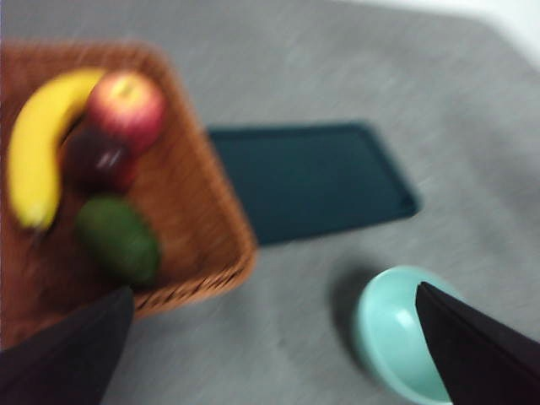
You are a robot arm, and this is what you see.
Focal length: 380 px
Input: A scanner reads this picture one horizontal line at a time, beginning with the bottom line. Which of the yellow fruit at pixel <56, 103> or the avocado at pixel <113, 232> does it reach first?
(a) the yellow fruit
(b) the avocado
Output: b
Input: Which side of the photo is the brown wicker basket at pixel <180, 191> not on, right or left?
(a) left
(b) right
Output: b
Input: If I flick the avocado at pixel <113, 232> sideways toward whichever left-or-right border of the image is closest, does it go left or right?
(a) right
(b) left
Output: b
